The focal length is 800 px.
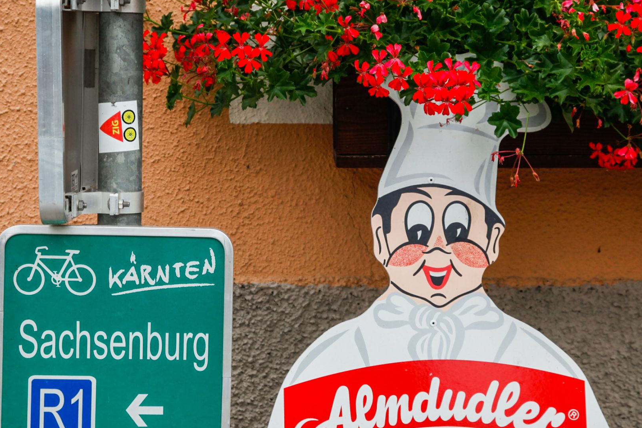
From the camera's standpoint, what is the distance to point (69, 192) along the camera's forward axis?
1.51 meters

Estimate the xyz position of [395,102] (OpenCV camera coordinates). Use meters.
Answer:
(0.21, -0.31, 2.19)

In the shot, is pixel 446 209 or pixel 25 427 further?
pixel 446 209

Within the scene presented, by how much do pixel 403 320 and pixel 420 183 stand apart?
14.4 inches

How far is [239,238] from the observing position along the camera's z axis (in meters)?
2.68

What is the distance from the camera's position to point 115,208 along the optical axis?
5.23 feet

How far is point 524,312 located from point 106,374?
156 centimetres

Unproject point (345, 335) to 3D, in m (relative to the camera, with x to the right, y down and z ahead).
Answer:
(0.06, 0.32, 2.14)

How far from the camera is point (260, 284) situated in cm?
268

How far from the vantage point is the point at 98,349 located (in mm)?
1592

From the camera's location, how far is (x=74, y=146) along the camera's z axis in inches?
60.5

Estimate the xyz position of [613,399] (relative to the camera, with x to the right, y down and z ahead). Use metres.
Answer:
(0.98, 0.62, 2.70)

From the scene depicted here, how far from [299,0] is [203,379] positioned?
3.38 feet

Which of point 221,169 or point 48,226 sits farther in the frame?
point 221,169

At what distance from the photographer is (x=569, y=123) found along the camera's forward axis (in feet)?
6.68

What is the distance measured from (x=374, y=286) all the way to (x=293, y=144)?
550 mm

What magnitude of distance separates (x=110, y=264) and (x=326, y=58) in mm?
843

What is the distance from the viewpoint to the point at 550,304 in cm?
269

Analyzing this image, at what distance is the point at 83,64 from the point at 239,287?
125 centimetres

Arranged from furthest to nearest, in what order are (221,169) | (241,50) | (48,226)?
(221,169) → (241,50) → (48,226)

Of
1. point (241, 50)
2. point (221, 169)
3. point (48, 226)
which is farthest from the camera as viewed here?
point (221, 169)

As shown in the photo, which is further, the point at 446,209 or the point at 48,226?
the point at 446,209

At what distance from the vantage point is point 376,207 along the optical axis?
2.18 meters
